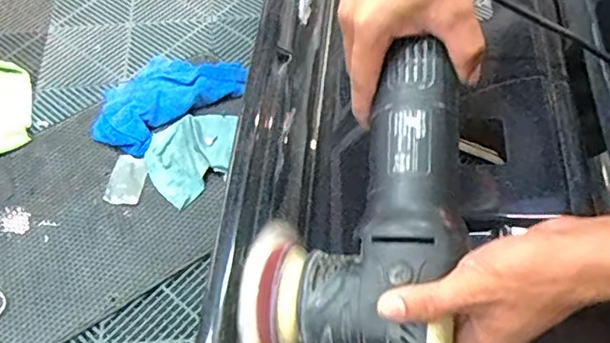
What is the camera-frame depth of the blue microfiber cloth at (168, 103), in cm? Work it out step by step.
Edge pixels: (104, 144), (236, 62)
Actual size across the view ≈ 32.6 cm
Size in pixels = √((236 − 104)² + (144 − 62)²) = 155 px
Focal length ≈ 560 px
Depth = focal length × actual size ÷ size in pixels = 560 × 32.6 ÷ 155 = 117.8 cm
